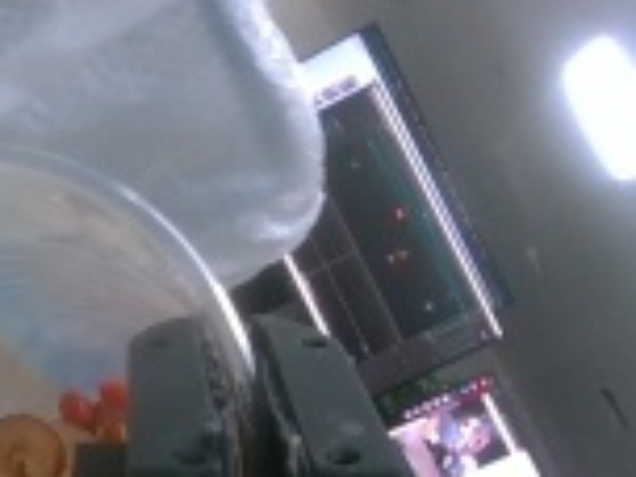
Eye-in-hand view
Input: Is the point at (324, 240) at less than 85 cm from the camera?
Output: no
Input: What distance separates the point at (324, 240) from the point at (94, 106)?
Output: Approximately 1703 mm.
